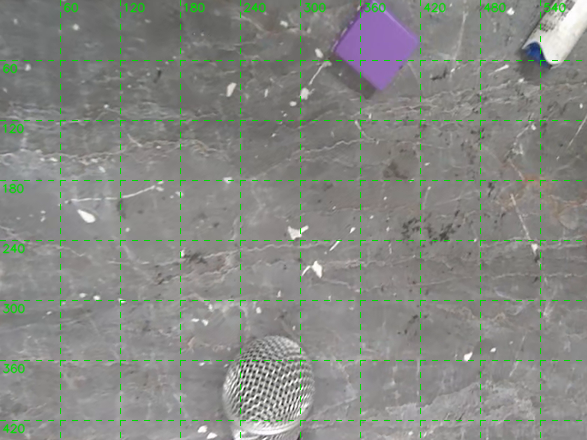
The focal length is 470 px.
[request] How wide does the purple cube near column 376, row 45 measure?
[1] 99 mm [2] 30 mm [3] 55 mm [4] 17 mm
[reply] 2
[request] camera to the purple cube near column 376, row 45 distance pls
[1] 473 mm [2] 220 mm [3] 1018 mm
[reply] 2
